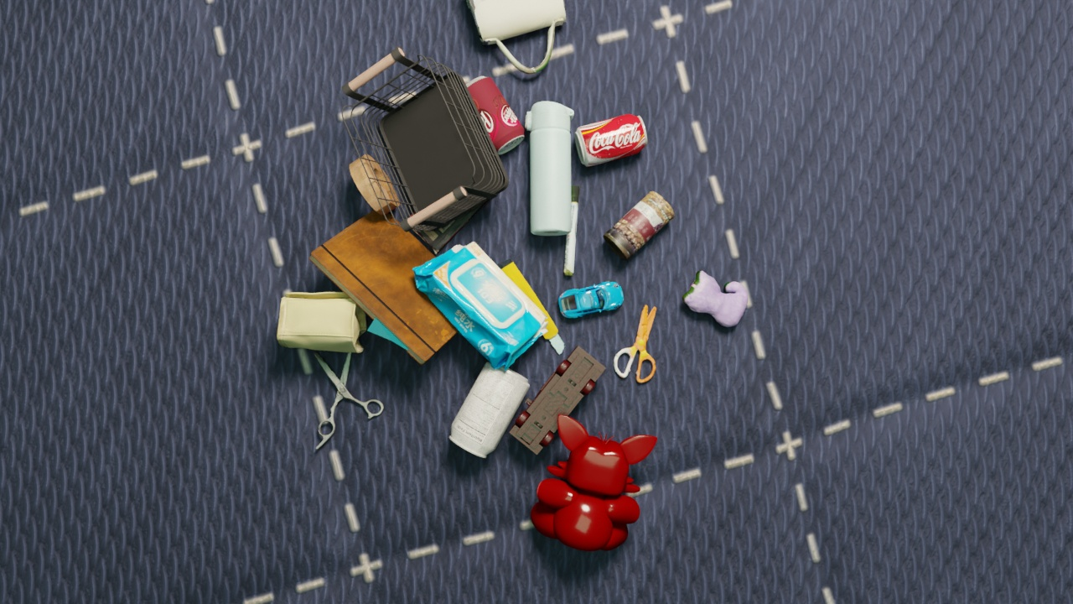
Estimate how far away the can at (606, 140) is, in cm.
122.0
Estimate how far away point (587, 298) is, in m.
1.21
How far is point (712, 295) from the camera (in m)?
1.21
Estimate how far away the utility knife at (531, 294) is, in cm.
123.0
